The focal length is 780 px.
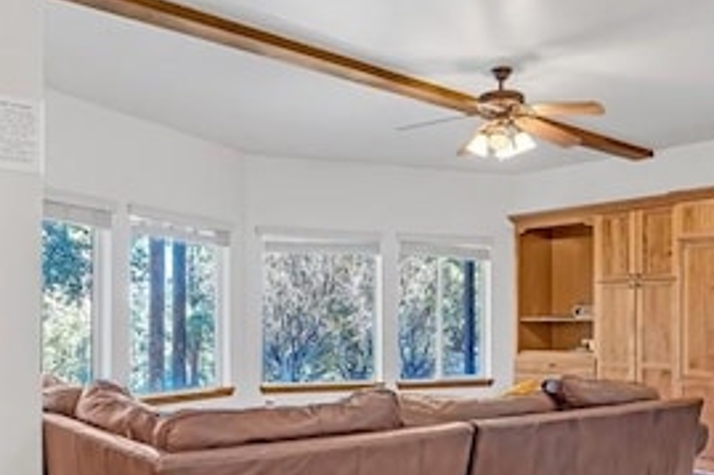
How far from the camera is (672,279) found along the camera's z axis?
6080 millimetres

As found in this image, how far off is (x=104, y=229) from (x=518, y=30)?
305 cm

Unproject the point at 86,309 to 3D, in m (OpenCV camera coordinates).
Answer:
(-1.85, 0.51, 5.34)

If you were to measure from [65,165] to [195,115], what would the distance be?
995mm

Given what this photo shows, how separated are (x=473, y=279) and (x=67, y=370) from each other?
410 cm

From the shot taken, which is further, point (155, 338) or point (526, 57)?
point (155, 338)

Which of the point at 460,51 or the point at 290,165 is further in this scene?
the point at 290,165

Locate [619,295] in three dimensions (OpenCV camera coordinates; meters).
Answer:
(2.20, 0.51, 6.48)

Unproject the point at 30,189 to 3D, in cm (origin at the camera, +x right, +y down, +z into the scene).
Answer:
(-119, -16, 290)

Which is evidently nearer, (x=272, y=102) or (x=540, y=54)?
(x=540, y=54)

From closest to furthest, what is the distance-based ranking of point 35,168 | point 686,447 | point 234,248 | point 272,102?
1. point 35,168
2. point 686,447
3. point 272,102
4. point 234,248

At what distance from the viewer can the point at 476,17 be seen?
3963 millimetres

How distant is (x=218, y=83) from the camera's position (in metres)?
4.97

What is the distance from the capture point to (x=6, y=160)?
286 centimetres

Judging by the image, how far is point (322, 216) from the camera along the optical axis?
699 centimetres

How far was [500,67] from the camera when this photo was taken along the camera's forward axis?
4.70 m

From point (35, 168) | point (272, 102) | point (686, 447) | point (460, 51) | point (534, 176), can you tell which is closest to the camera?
point (35, 168)

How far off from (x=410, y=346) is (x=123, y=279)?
2939 mm

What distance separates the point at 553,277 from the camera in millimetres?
7909

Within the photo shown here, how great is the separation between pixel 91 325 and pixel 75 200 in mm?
858

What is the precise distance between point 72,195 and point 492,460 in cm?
344

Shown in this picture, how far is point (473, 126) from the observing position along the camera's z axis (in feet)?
19.9

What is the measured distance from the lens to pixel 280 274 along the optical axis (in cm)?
684
